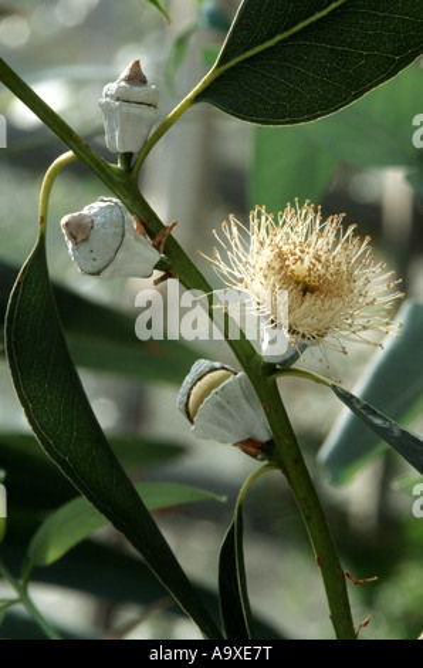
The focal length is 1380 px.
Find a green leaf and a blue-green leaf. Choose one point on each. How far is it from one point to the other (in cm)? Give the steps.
Green leaf: at (80, 428), depth ≈ 30.4 cm
Blue-green leaf: at (92, 520), depth ≈ 39.5 cm
Offset across the image ≈ 3.3 cm
Depth offset = 39.5 − 30.4 = 9.1 cm
Total distance = √(offset across the image² + depth offset²) = √(3.3² + 9.1²) = 9.7 cm
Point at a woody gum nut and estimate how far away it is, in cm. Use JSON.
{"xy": [108, 242], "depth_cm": 28.6}
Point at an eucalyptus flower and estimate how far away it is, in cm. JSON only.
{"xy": [308, 276], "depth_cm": 33.0}
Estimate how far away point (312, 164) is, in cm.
53.6
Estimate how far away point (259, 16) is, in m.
0.298
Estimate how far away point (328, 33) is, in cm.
29.5
